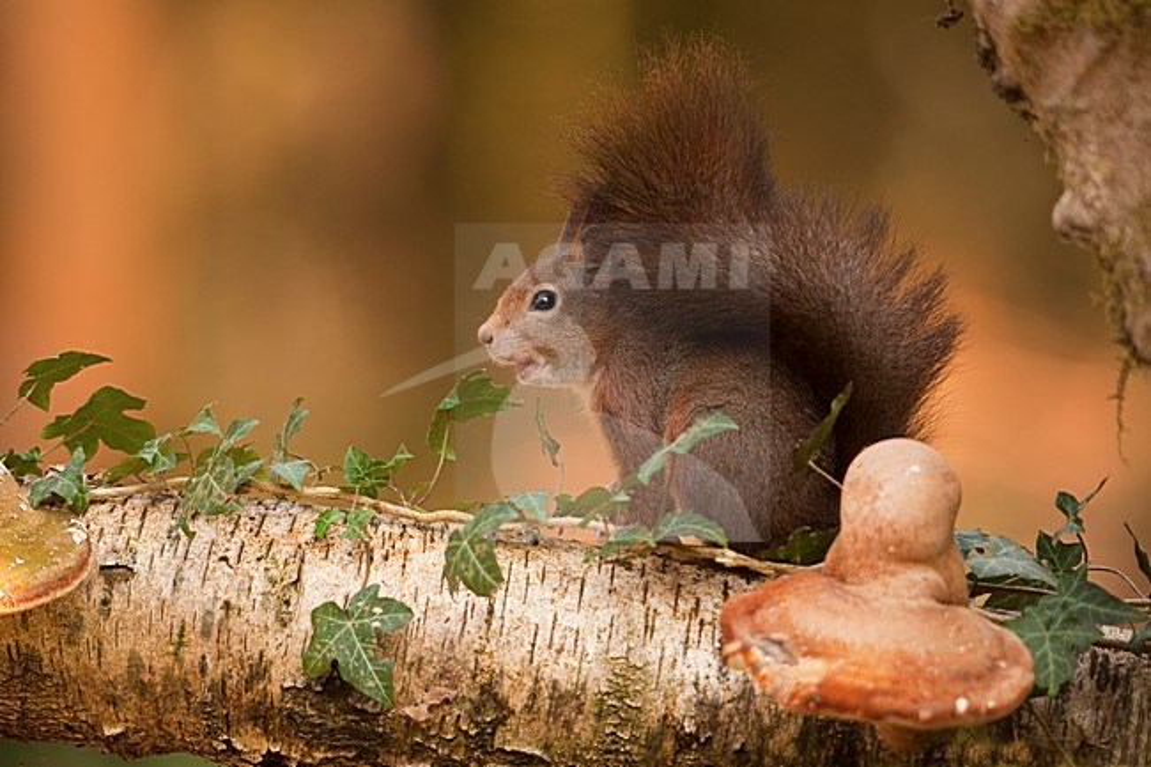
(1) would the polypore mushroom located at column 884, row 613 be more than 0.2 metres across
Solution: No.
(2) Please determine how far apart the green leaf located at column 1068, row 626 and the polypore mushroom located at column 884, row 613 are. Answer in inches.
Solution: Approximately 5.5 inches.
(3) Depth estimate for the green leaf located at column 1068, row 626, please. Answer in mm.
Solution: Approximately 1004 millimetres.
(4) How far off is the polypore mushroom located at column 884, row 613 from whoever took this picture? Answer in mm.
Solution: Approximately 908 millimetres.
